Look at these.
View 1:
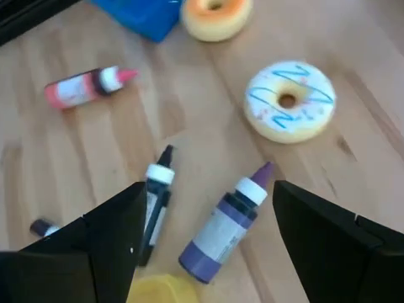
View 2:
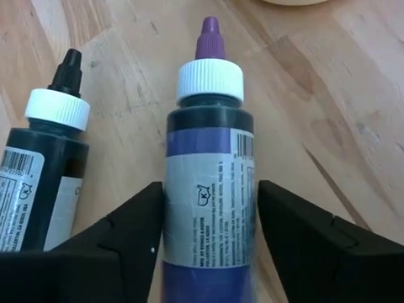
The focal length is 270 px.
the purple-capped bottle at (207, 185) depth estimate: 9 cm.
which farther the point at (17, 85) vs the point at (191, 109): The point at (17, 85).
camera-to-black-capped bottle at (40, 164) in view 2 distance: 11 cm.
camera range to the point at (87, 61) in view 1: 37 cm.
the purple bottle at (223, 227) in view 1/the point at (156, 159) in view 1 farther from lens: The point at (156, 159) in view 1.
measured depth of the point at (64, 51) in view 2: 16 cm.
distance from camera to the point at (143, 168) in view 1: 30 cm.
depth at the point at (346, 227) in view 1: 7 cm.
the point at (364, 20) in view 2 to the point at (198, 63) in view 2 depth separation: 2 cm.
